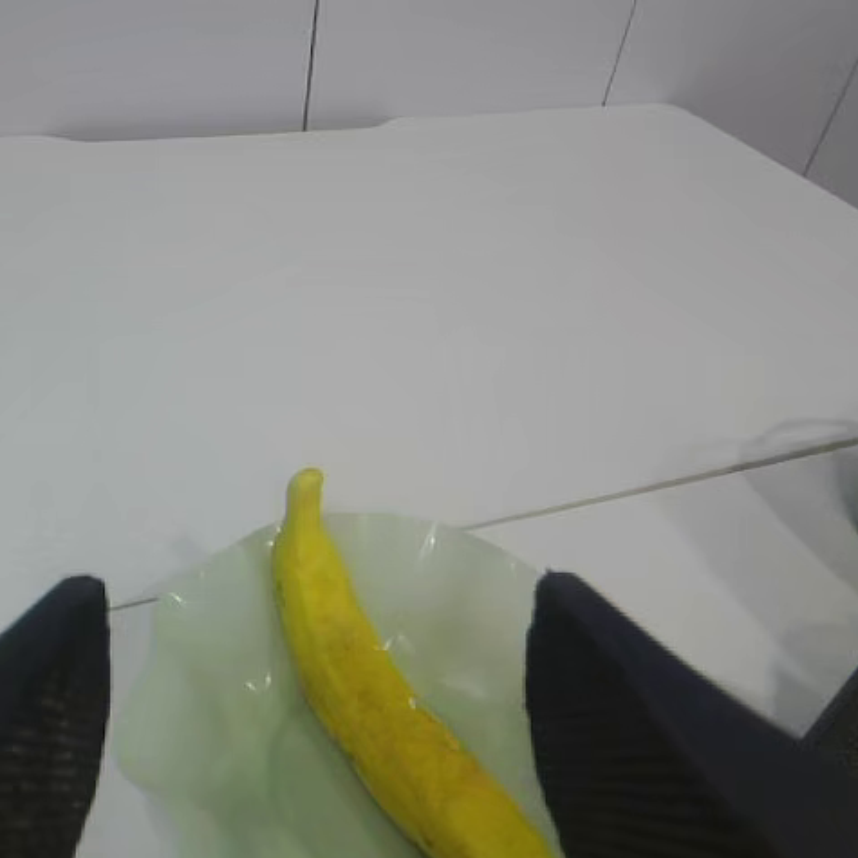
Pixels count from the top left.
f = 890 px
How far do I shift left or right to line up with the banana at (383, 705) (meters)?
right: 0.031
Up or down from the gripper's aim in the wrist cam: how far to the banana at (383, 705) (meters)?
down: 0.187
